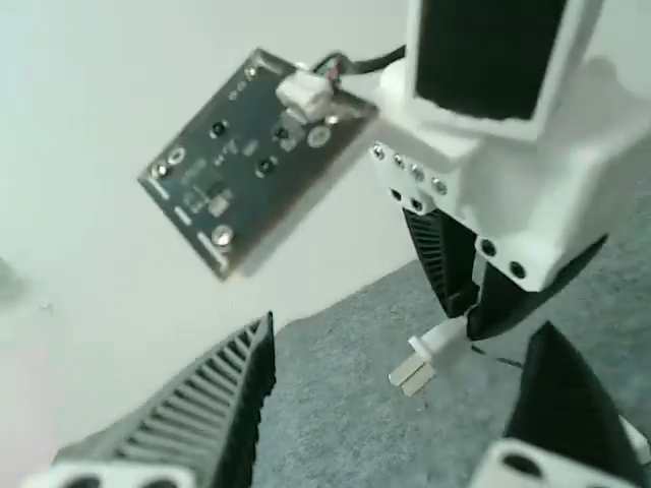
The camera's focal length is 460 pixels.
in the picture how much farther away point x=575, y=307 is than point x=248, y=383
Approx. 29.9 centimetres
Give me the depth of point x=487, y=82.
Approx. 10.4 centimetres
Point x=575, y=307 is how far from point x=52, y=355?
Approx. 59.3 centimetres
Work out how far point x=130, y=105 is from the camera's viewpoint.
Approx. 50.2 centimetres
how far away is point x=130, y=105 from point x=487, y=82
Approx. 48.2 centimetres
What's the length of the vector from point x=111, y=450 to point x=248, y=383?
Approx. 2.9 centimetres
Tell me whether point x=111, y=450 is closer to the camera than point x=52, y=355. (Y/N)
Y
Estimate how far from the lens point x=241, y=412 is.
Approx. 9.2 centimetres
